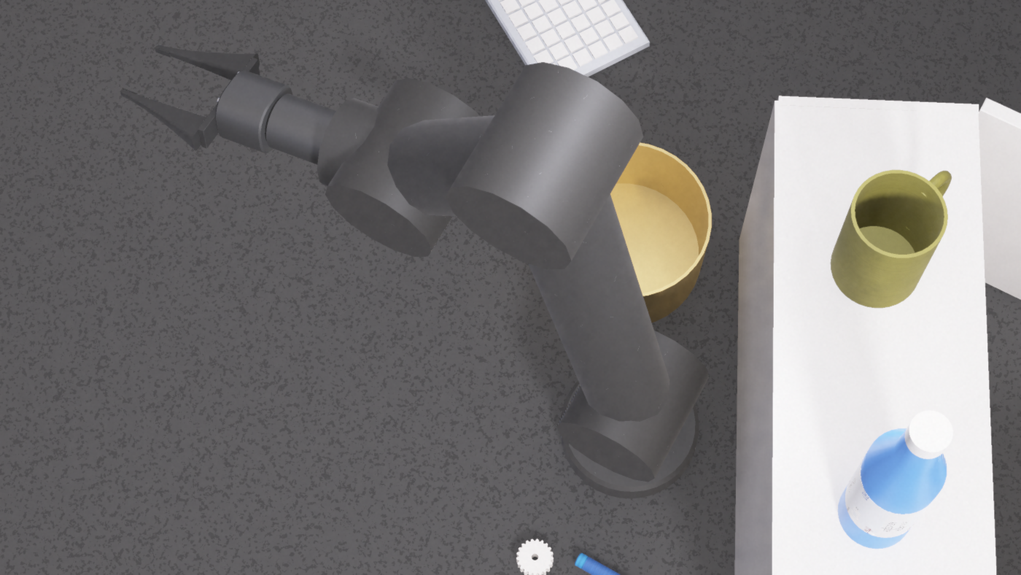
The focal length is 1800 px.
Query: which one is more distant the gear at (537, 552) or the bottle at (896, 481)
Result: gear
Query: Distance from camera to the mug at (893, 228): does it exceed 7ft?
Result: No.
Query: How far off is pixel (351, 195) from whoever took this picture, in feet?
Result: 5.0
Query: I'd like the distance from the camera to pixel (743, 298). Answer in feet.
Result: 6.0
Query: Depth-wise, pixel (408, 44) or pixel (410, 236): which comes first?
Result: pixel (410, 236)
